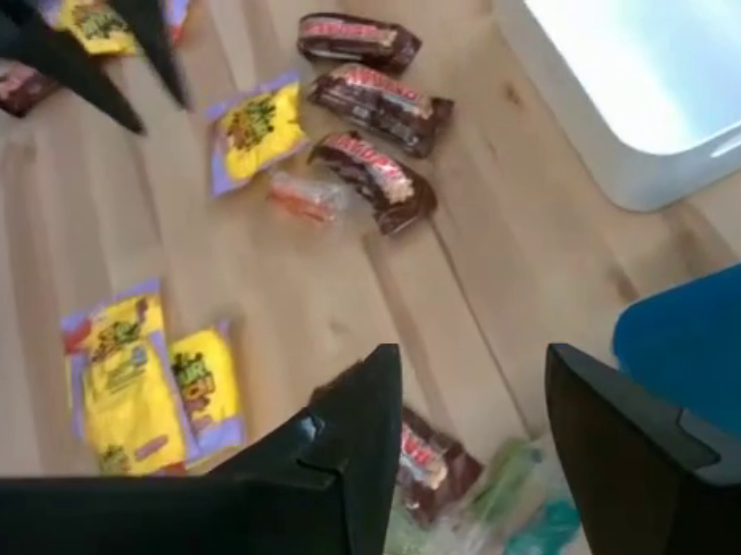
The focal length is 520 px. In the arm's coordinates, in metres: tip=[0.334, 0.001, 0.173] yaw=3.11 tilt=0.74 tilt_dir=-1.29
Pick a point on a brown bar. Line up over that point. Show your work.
Brown bar: at (433, 461)
Where the gripper would land: (550, 425)
Offset right in the image ≈ -0.060 m
Offset up in the image ≈ -0.018 m
Image right, in the arm's axes = (cos(yaw), sin(yaw)) = (cos(3.11), sin(3.11)) = (-1.000, 0.032)
Image up, in the arm's axes = (-sin(yaw), cos(yaw)) = (-0.032, -1.000)
Move = offset right · image right + offset up · image up = -0.060 · (-1.000, 0.032) + (-0.018) · (-0.032, -1.000) = (0.061, 0.016) m
Target = tip + move = (0.334, 0.001) + (0.061, 0.016) = (0.395, 0.017) m
Distance to move = √(0.061² + 0.016²) = 0.063 m
Lined up before the move (within 0.02 m)? 0.063 ≥ 0.02, so no
